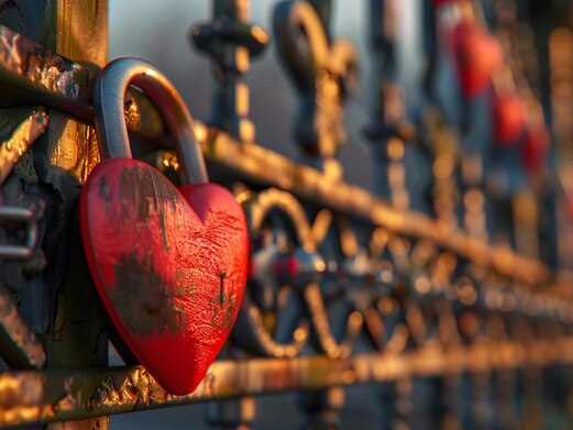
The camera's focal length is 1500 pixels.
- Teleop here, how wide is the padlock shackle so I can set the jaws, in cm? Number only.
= 2
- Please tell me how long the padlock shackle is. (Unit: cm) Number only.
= 3
